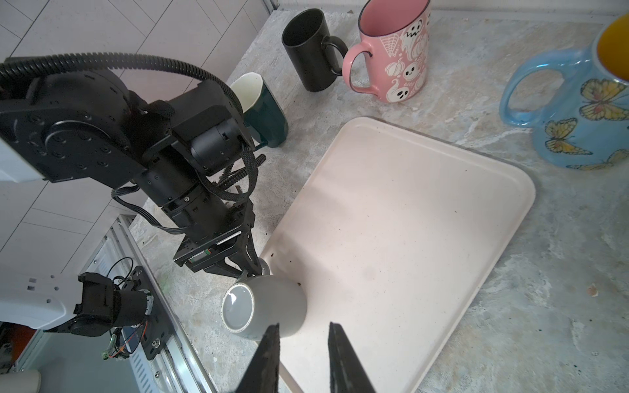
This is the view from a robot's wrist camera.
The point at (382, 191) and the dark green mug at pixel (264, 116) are 23.5 cm apart.
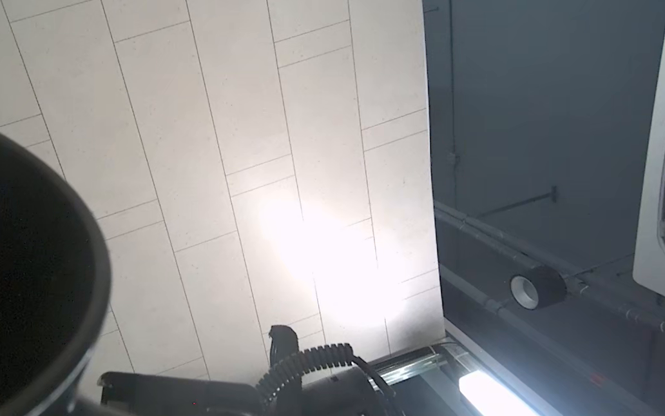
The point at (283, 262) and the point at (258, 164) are 18.3 cm apart.
